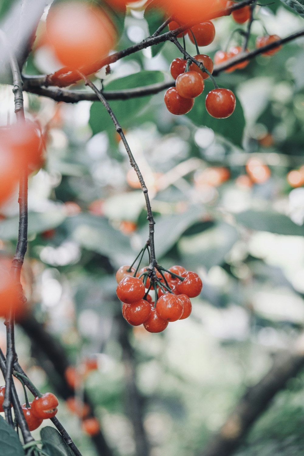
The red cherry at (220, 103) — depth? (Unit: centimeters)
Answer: Close to 25.8 cm.
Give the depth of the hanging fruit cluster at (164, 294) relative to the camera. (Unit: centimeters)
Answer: Roughly 24.1 cm from the viewpoint.
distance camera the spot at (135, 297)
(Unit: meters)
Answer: Approximately 0.239 m.
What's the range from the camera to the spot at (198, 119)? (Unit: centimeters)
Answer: Estimated at 36.3 cm.
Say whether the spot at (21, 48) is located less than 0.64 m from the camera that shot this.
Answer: yes
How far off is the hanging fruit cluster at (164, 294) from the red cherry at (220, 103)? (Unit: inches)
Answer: approx 3.5 in
